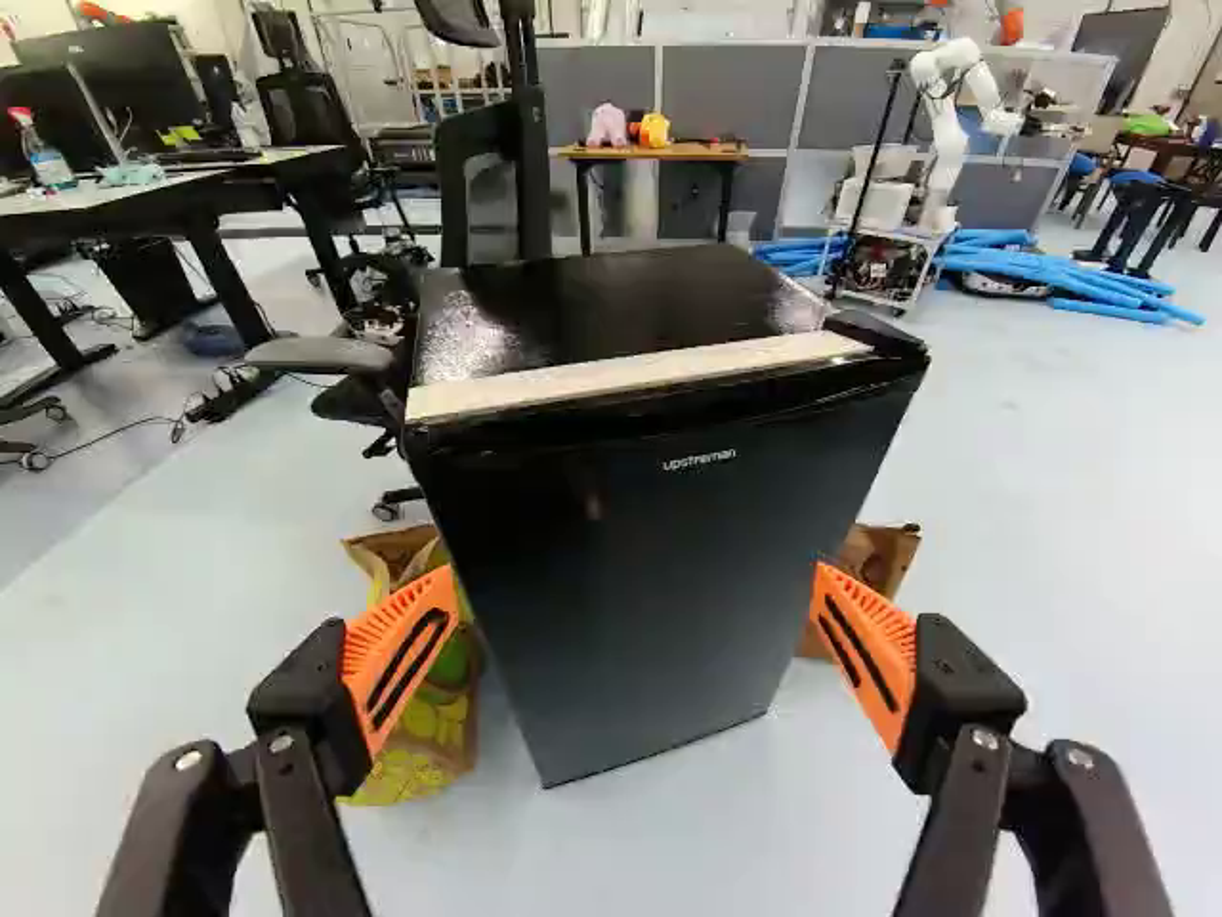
length estimate for the black fridge at <642, 440> = 84.0 cm
